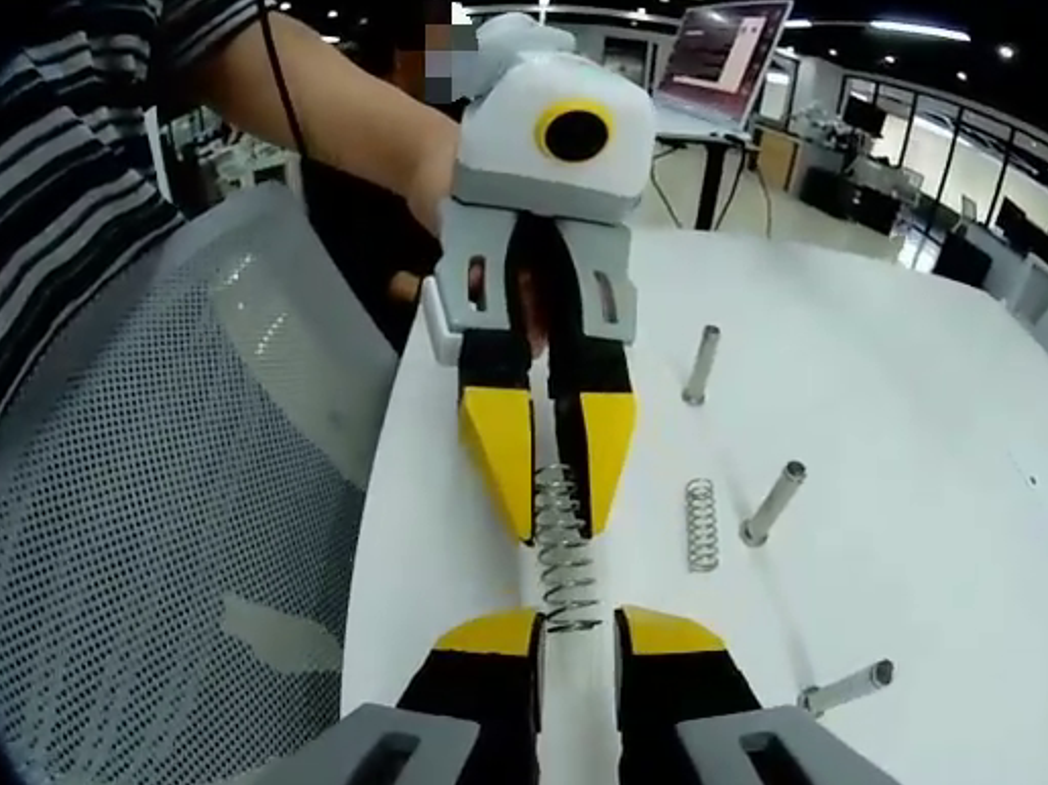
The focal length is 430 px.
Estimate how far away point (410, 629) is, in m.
0.176
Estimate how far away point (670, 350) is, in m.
0.339
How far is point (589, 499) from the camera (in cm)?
13.5
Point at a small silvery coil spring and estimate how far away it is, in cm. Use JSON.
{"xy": [558, 527], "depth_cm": 13.1}
